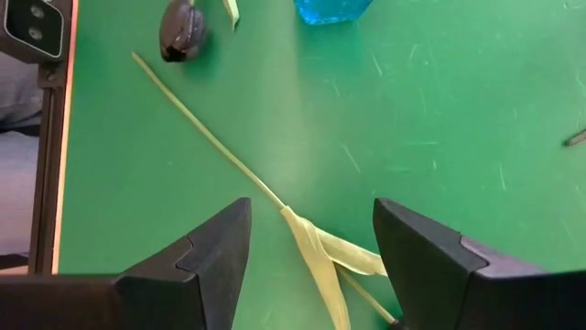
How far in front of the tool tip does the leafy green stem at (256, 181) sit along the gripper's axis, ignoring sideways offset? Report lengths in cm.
Approx. 11.1 cm
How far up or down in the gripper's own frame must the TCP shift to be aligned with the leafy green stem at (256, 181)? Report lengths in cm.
Down 3.7 cm
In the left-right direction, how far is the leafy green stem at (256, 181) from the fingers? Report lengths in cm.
Left 3.8 cm
